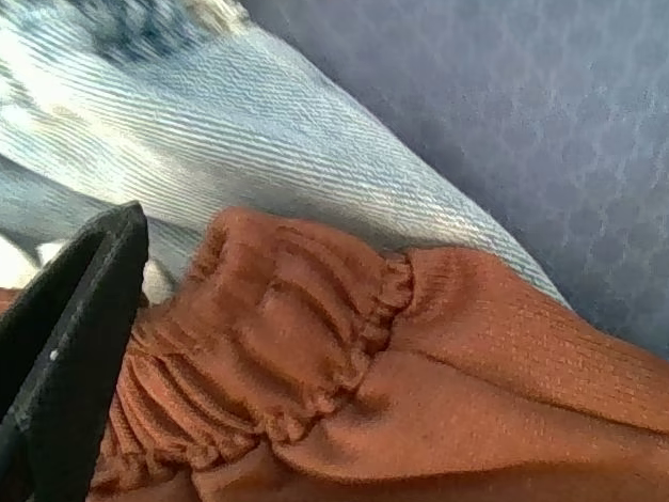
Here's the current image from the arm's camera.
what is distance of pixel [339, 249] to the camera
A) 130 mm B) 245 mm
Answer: A
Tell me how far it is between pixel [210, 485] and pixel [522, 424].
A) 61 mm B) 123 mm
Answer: A
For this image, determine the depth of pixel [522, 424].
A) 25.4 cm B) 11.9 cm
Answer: B
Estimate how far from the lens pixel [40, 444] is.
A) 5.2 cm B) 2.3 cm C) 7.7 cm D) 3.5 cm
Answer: C
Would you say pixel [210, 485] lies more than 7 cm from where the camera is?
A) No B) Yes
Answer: B
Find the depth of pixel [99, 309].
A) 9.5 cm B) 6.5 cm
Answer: A
